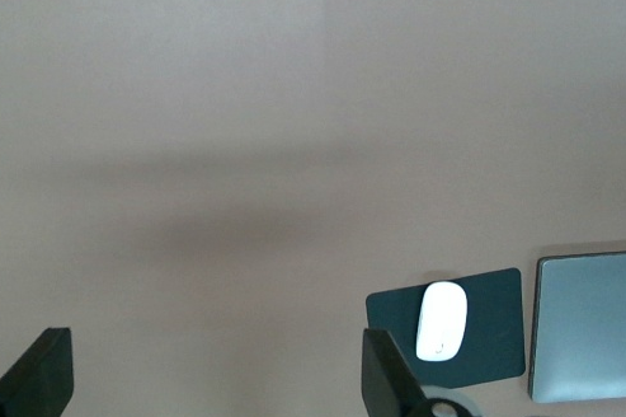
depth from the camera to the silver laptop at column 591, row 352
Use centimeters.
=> About 66.1 cm
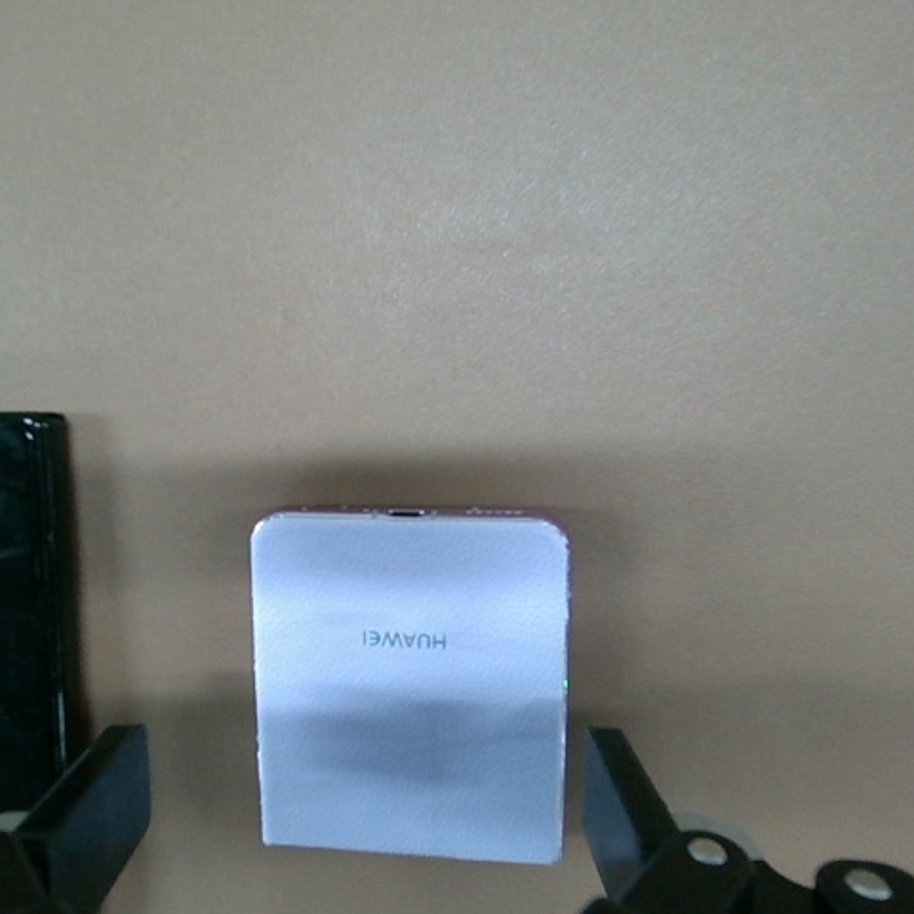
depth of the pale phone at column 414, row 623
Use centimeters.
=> About 17.1 cm
